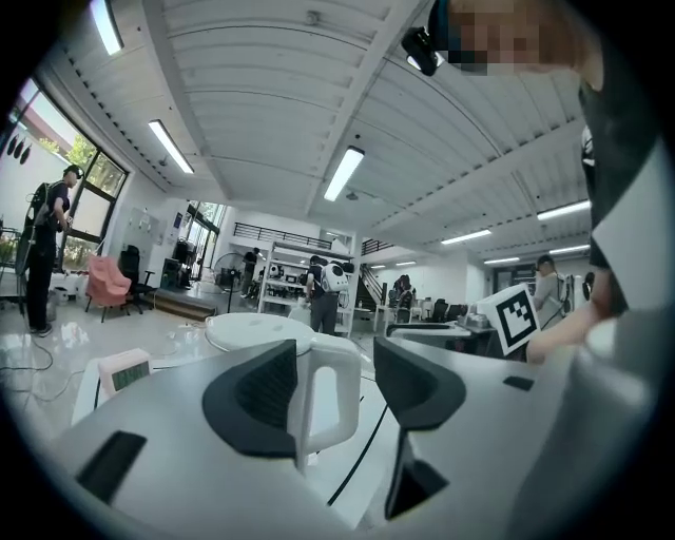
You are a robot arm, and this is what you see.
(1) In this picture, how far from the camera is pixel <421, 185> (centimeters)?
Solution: approx. 226.1 cm
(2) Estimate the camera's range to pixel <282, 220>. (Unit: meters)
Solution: approx. 5.271 m
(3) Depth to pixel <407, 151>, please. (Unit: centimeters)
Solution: approx. 167.6 cm
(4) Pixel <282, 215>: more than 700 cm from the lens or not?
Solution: no
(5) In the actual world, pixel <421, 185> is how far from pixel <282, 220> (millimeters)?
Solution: approx. 4442 mm
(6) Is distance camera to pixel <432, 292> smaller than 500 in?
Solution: yes
